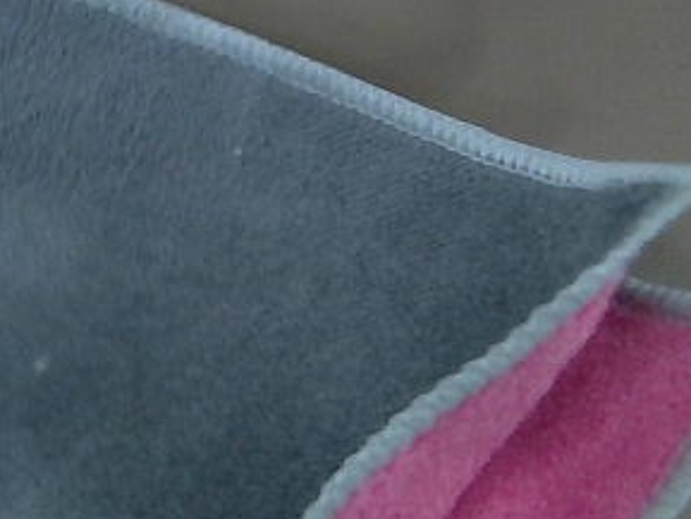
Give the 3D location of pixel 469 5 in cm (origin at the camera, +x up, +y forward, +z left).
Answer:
(5.1, 22.4, -2.5)

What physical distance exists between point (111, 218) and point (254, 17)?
0.05m

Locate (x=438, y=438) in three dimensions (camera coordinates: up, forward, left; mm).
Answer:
(-33, 215, -17)

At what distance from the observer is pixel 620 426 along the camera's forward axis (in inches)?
9.22

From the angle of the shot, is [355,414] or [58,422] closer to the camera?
[355,414]

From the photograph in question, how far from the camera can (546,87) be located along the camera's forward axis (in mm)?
229

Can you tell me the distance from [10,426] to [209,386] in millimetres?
52

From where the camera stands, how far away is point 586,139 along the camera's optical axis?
232 mm

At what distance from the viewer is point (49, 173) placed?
241 millimetres

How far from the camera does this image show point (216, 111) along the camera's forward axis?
0.23 meters

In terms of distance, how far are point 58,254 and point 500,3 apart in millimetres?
111

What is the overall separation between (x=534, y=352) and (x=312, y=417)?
0.04m

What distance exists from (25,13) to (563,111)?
4.56 inches

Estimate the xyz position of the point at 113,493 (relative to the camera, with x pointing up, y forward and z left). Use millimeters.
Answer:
(-50, 235, 49)

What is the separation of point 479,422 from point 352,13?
0.09 meters

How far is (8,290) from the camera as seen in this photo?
250 mm

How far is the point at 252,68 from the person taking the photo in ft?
0.75

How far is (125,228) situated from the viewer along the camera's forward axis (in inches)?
9.45

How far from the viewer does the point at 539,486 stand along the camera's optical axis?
22.8 centimetres

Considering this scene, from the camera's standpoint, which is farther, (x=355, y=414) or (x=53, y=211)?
(x=53, y=211)
